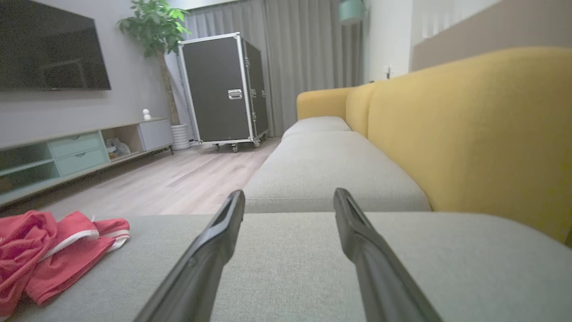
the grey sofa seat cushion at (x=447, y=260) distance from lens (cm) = 29
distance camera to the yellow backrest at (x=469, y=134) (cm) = 48
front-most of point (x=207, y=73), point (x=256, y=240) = point (x=256, y=240)
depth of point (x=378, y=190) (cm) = 60
